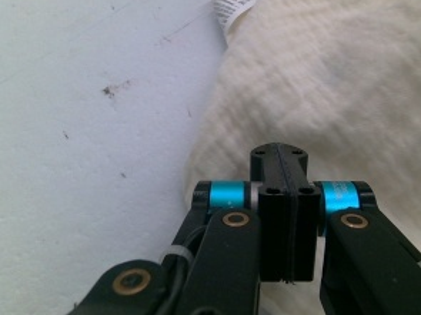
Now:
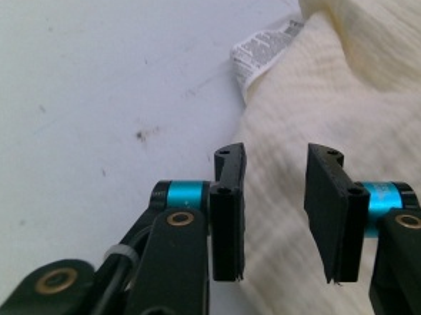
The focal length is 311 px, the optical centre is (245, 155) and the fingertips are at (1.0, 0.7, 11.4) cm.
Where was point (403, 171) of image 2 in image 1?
[416, 121]
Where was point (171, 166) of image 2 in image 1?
[146, 123]
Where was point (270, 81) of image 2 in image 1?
[250, 20]
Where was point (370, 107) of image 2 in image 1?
[378, 32]
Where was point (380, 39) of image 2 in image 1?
out of view
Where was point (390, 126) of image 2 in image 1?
[402, 58]
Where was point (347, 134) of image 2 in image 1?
[345, 75]
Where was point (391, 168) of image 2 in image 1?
[400, 118]
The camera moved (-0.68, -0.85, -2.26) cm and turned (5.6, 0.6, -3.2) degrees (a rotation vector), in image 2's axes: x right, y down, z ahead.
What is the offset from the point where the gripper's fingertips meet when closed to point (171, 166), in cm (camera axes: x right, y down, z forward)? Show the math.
In image 1: (146, 123)
Lens distortion: small
Corrected for the turn = (146, 123) rotated by (-5.6, -0.6, 3.2) degrees = (144, 148)
Parallax in x = 144 − 171 = -27 px
Pixels from centre = 144 − 245 = -101 px
Depth = (focal length × move right − pixels from centre × move ahead) ÷ parallax = (311 × (-0.68) − (-101) × (-2.26)) ÷ (-27) = (-211.48 − 228.26) ÷ (-27) = -439.74 ÷ (-27) = 16.3 cm
Right of the camera = (x − centre x) × depth ÷ focal length = (171 − 245) × 16.3 ÷ 311 = -3.9 cm
Down from the camera = (y − centre y) × depth ÷ focal length = (166 − 155) × 16.3 ÷ 311 = 0.6 cm
From the fingertips = (right, down, depth) − fingertips = (-3.9, 0.6, 16.3) − (1.0, 0.7, 11.4) = (-4.9, -0.1, 4.9) cm
Between the fingers? no
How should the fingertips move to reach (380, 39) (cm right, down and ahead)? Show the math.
In image 1: out of view, so can't triangulate
Estimated depth ≈ 18.4 cm
Right of the camera = (x − centre x) × depth ÷ focal length = (380 − 245) × 18.4 ÷ 311 = 8.0 cm
Down from the camera = (y − centre y) × depth ÷ focal length = (39 − 155) × 18.4 ÷ 311 = -6.9 cm
From the fingertips = (right, down, depth) − fingertips = (8.0, -6.9, 18.4) − (1.0, 0.7, 11.4) = (7.0, -7.6, 7.0) cm
Between the fingers? no
